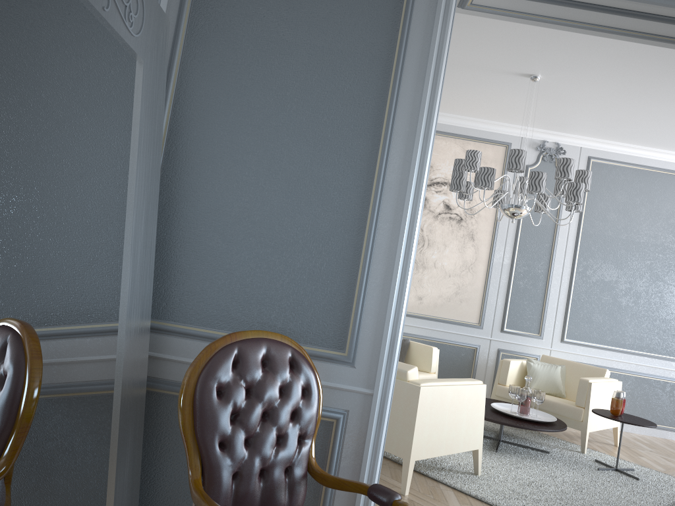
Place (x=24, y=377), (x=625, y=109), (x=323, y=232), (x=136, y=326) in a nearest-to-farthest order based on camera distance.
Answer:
(x=24, y=377) → (x=136, y=326) → (x=323, y=232) → (x=625, y=109)

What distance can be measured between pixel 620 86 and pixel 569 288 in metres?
2.11

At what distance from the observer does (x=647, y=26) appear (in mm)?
2257

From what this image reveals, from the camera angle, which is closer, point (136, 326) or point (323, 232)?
point (136, 326)

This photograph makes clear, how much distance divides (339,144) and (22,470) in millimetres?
1351

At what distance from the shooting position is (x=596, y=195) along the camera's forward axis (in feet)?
18.8

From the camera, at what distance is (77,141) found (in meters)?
1.37

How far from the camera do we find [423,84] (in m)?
2.07

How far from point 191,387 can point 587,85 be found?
3921mm

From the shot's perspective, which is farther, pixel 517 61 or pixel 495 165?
pixel 495 165

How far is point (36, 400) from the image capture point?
1.24 metres

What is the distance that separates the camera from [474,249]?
5.69m

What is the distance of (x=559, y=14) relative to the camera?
89.8 inches

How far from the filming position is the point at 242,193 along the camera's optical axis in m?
2.05

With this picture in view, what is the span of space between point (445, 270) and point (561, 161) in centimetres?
198

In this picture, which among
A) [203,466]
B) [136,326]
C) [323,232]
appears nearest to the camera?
[203,466]

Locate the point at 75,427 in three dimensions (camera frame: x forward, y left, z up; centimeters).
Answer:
(143, 64, -45)

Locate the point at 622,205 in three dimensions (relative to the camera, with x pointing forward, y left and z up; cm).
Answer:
(571, -279, 36)

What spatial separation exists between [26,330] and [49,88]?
50 centimetres

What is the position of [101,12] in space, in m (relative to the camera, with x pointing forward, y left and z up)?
(1.43, 0.58, 0.57)

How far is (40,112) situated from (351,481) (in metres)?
1.30

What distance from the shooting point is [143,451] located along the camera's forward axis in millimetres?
2001

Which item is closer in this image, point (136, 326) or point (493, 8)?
point (136, 326)
